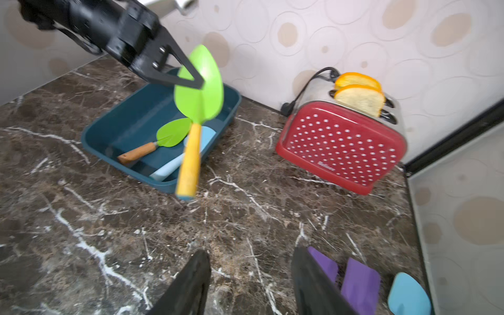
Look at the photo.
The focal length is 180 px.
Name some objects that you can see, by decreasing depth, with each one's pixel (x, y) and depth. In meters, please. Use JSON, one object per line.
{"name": "light blue object", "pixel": [207, 134], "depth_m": 0.494}
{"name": "blue plastic bin", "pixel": [135, 122], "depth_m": 0.486}
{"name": "red toaster", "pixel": [347, 147], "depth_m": 0.399}
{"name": "bread slice", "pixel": [346, 79], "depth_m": 0.398}
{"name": "bread slice", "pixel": [370, 100], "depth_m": 0.370}
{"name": "purple block", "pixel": [330, 268], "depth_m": 0.353}
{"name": "light blue object", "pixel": [406, 296], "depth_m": 0.352}
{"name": "purple block", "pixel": [360, 287], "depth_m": 0.347}

